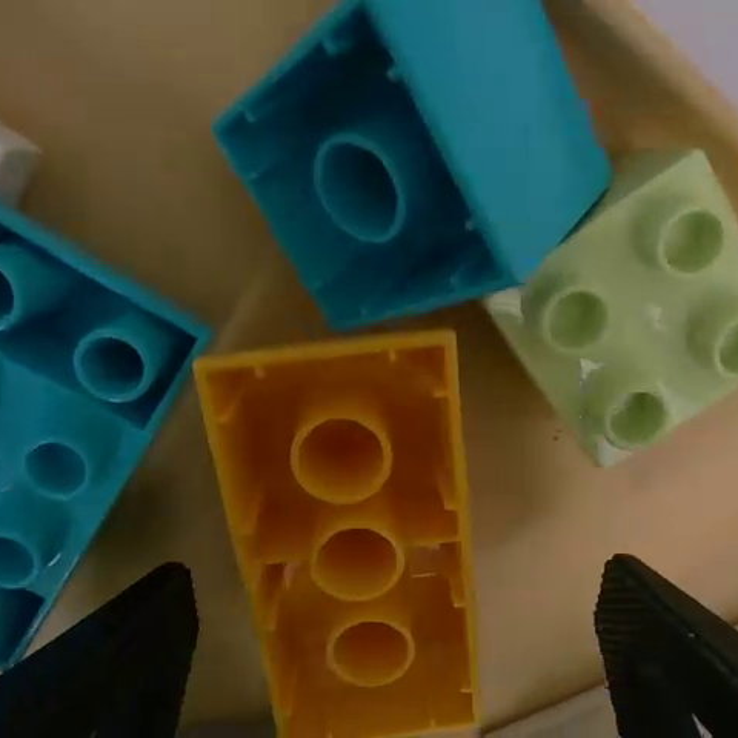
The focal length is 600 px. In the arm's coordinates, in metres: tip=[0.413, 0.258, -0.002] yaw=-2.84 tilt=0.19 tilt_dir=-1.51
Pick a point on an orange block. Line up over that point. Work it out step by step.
Orange block: pixel (429, 675)
Spot straight below the gripper: (399, 592)
Error right in the image ≈ 0.005 m
Error up in the image ≈ -0.012 m
Image right, in the arm's axes = (cos(yaw), sin(yaw)) = (cos(-2.84), sin(-2.84)) = (-0.955, -0.297)
Image up, in the arm's axes = (-sin(yaw), cos(yaw)) = (0.297, -0.955)
Move = error right × image right + error up × image up = 0.005 × (-0.955, -0.297) + (-0.012) × (0.297, -0.955) = (-0.008, 0.010) m
Target = tip + move = (0.413, 0.258) + (-0.008, 0.010) = (0.405, 0.268) m
Length of the move = √((-0.008)² + 0.010²) = 0.013 m
Already lined up (within 0.02 m)? 0.013 < 0.02, so yes
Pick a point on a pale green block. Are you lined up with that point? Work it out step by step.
Pale green block: pixel (658, 314)
Spot straight below the gripper: (399, 592)
Error right in the image ≈ 0.033 m
Error up in the image ≈ 0.045 m
Image right, in the arm's axes = (cos(yaw), sin(yaw)) = (cos(-2.84), sin(-2.84)) = (-0.955, -0.297)
Image up, in the arm's axes = (-sin(yaw), cos(yaw)) = (0.297, -0.955)
Move = error right × image right + error up × image up = 0.033 × (-0.955, -0.297) + 0.045 × (0.297, -0.955) = (-0.018, -0.053) m
Target = tip + move = (0.413, 0.258) + (-0.018, -0.053) = (0.395, 0.205) m
Length of the move = √((-0.018)² + (-0.053)²) = 0.056 m
Lined up (within 0.02 m)? 0.056 ≥ 0.02, so no
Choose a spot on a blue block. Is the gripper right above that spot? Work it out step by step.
Blue block: pixel (506, 123)
Spot straight below the gripper: (399, 592)
Error right in the image ≈ 0.012 m
Error up in the image ≈ 0.068 m
Image right, in the arm's axes = (cos(yaw), sin(yaw)) = (cos(-2.84), sin(-2.84)) = (-0.955, -0.297)
Image up, in the arm's axes = (-sin(yaw), cos(yaw)) = (0.297, -0.955)
Move = error right × image right + error up × image up = 0.012 × (-0.955, -0.297) + 0.068 × (0.297, -0.955) = (0.009, -0.069) m
Target = tip + move = (0.413, 0.258) + (0.009, -0.069) = (0.422, 0.189) m
Length of the move = √(0.009² + (-0.069)²) = 0.070 m
Lined up (within 0.02 m)? 0.070 ≥ 0.02, so no
